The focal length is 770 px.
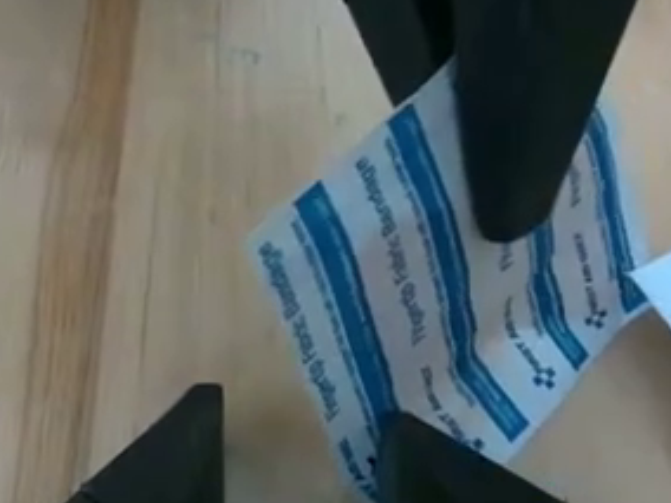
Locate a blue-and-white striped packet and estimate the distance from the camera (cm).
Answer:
[417, 291], 9.7 cm

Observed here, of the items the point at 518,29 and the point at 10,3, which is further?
the point at 10,3

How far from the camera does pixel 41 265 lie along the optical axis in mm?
107

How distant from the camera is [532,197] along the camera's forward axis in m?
0.095

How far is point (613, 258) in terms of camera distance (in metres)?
0.123

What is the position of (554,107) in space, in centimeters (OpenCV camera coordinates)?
(2.3, -1.6, 8.9)

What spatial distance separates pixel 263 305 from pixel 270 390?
0.044 feet

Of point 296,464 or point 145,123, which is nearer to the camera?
point 296,464

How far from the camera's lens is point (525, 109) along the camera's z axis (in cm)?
8.7

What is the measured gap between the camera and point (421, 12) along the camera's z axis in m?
0.091

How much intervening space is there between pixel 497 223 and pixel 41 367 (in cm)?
6.3

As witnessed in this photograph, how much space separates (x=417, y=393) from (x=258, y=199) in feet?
0.131

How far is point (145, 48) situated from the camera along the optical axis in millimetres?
131

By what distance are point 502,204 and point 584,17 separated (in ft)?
0.071

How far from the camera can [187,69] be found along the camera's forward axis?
0.431ft

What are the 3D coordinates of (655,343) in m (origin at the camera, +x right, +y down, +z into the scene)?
(0.050, 0.015, 0.127)

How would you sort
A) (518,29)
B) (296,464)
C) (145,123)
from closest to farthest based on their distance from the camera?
(518,29), (296,464), (145,123)

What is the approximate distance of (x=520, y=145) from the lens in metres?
0.090
